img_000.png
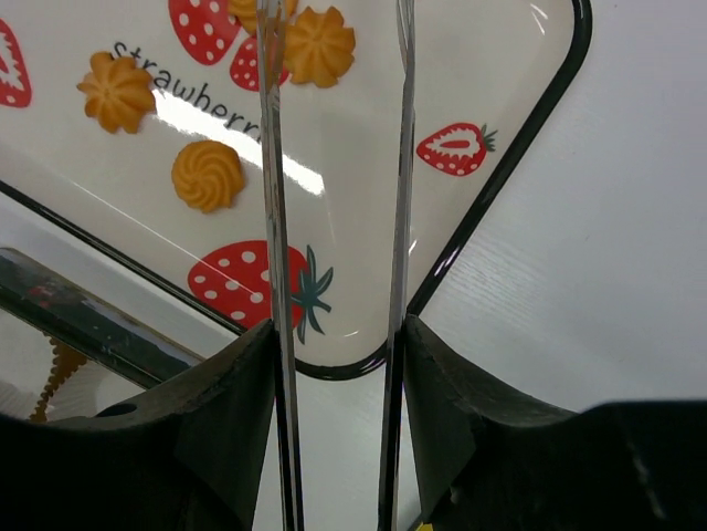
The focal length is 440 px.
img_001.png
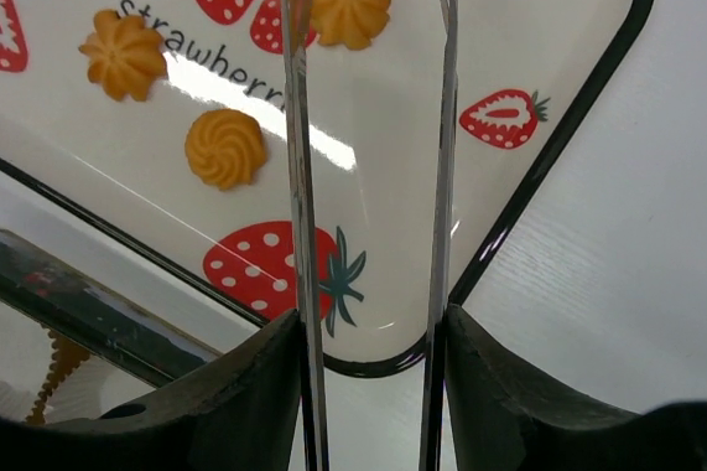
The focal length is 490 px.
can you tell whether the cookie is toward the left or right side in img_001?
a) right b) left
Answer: b) left
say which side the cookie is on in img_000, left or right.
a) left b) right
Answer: a) left
